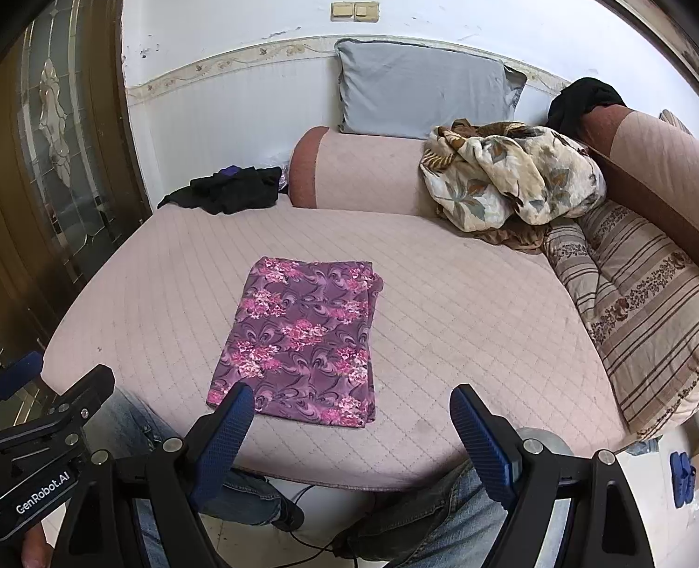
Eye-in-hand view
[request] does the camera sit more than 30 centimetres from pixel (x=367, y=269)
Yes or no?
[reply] yes
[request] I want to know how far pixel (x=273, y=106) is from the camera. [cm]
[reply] 91.0
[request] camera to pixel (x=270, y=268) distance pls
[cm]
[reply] 48.6
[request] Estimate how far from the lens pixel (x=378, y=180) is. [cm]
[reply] 79.0
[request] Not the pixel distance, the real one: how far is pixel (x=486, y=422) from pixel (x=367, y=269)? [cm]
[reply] 43.3
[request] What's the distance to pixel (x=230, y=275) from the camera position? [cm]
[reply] 56.5
